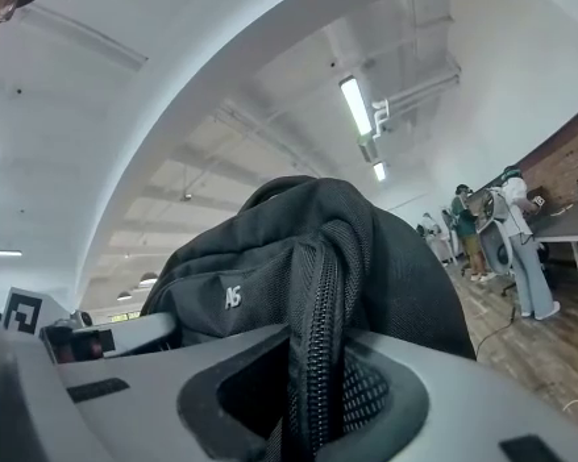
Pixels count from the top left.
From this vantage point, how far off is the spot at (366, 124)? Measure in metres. 2.545 m
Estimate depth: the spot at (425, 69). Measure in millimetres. 1939 mm
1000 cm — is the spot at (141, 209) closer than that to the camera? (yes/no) yes
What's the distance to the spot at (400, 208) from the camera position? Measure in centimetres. 553.0 cm
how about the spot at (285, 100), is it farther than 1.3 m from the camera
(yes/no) yes
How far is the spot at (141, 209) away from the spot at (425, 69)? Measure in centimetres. 615.8 cm
